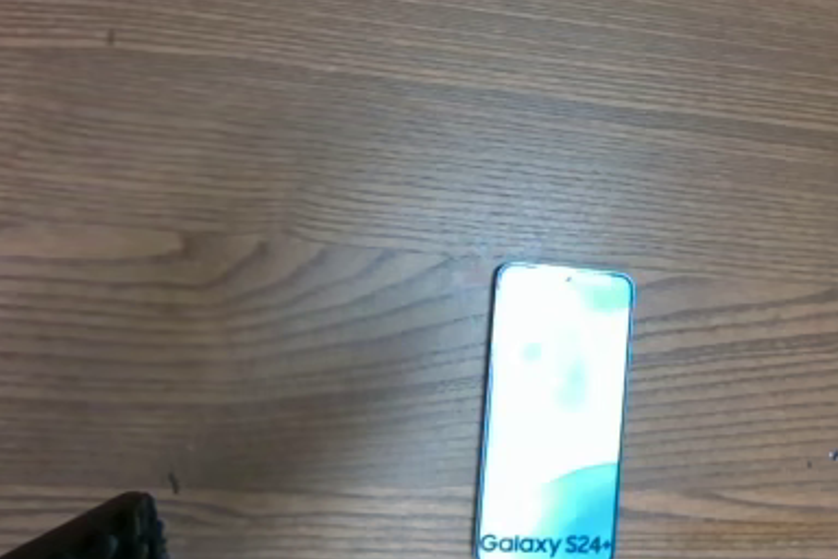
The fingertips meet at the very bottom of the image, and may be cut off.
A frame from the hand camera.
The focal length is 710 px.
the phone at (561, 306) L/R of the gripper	right
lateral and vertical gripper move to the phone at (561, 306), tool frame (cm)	right 3, down 10
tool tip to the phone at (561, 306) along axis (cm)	26
